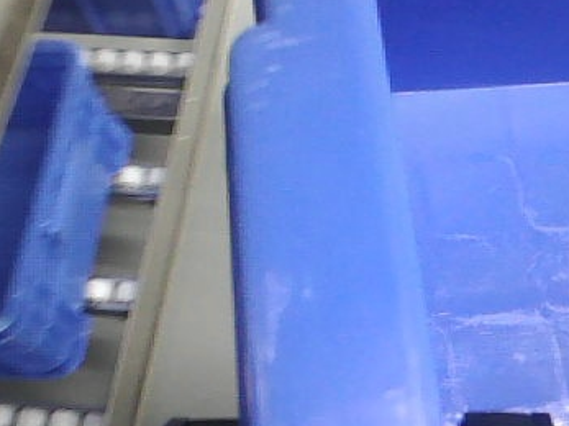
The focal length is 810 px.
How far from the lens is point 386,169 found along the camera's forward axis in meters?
0.090

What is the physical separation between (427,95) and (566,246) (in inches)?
3.14

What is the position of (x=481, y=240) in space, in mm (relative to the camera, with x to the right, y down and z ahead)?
(71, 10, 288)

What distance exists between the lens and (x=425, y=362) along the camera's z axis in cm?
8.1

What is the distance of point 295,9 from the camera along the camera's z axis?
0.101m

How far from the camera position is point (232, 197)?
9.2 cm

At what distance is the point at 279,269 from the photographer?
8.6 cm

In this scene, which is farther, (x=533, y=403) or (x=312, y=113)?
(x=533, y=403)

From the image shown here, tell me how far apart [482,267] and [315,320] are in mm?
213

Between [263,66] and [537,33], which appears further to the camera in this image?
[537,33]

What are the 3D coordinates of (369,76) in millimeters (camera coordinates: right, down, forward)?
(10, -16, 96)

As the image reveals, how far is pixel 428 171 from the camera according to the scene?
302 millimetres

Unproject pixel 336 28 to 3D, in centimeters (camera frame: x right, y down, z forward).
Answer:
(0.6, -2.2, 9.9)

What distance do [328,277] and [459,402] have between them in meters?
0.196

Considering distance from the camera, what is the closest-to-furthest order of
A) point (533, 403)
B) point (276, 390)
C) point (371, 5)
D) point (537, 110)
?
point (276, 390)
point (371, 5)
point (533, 403)
point (537, 110)

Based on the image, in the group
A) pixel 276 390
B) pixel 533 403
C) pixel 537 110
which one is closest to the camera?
pixel 276 390

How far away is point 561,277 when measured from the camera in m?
0.279

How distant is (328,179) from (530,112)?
0.757 ft

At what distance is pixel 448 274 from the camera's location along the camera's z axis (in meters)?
0.286

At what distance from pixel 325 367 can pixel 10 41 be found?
1.359 ft

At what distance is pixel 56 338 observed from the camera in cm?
87.3
